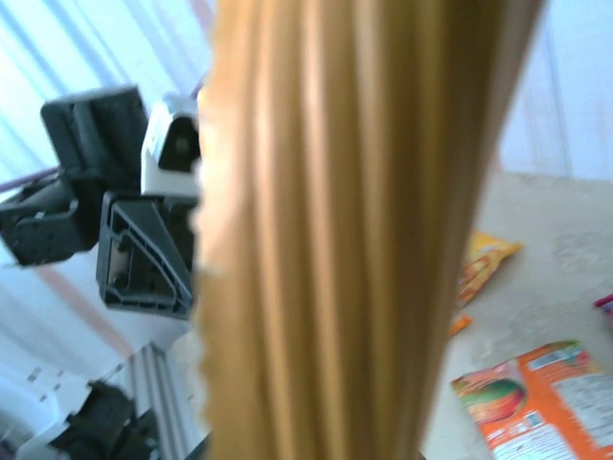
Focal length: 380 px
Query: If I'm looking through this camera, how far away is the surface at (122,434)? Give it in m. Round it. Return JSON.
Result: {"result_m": 0.49}
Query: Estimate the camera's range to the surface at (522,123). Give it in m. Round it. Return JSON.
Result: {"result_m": 0.63}
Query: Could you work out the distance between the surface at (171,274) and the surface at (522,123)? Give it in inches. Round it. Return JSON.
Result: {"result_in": 26}
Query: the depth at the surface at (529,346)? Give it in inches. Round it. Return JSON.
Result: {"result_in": 17}
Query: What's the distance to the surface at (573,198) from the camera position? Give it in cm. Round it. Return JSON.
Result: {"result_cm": 58}
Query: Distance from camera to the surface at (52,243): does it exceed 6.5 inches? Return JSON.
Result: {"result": true}
